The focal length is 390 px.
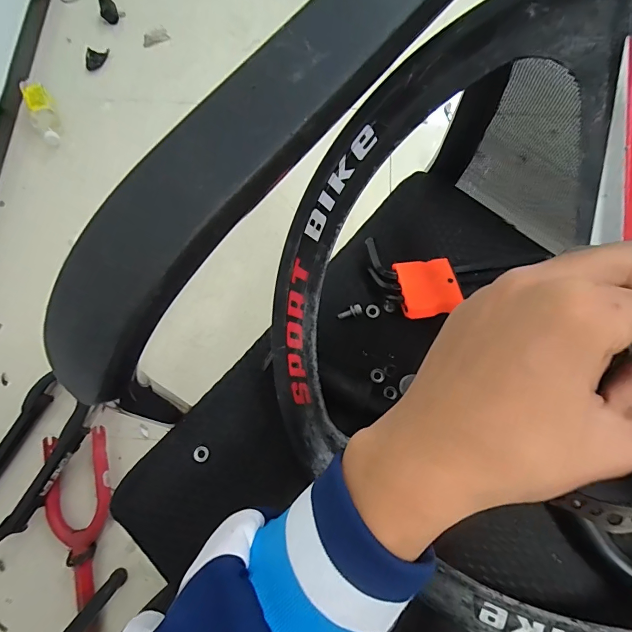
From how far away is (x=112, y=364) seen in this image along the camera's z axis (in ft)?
0.543

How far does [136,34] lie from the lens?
1018 mm

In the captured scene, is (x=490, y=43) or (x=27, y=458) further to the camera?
(x=27, y=458)

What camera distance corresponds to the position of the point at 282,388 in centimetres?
28.2

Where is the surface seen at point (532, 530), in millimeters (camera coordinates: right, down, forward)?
(169, 167, 301)

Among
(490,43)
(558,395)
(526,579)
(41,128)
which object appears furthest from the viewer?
(41,128)

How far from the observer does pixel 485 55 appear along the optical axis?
0.209 meters

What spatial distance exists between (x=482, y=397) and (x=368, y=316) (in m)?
0.210

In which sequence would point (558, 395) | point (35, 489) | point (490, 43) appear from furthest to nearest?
point (35, 489), point (490, 43), point (558, 395)

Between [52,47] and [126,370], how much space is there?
3.969ft

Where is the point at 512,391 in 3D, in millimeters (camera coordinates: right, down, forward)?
(68, 26, 134)

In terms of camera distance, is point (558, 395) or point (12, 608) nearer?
point (558, 395)

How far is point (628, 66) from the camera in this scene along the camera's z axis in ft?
0.616

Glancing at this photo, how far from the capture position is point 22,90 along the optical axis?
36.22 inches

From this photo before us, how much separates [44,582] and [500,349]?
37.23 inches

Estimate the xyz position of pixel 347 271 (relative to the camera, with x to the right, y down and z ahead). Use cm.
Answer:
(2.9, -4.1, 35.8)

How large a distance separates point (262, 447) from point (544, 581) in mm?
239

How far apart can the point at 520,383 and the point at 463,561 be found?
23.5 centimetres

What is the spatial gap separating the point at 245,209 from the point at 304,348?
0.451ft

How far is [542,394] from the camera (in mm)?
132

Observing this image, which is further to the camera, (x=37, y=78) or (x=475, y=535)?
(x=37, y=78)

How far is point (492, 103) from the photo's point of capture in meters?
0.320

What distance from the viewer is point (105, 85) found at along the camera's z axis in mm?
992
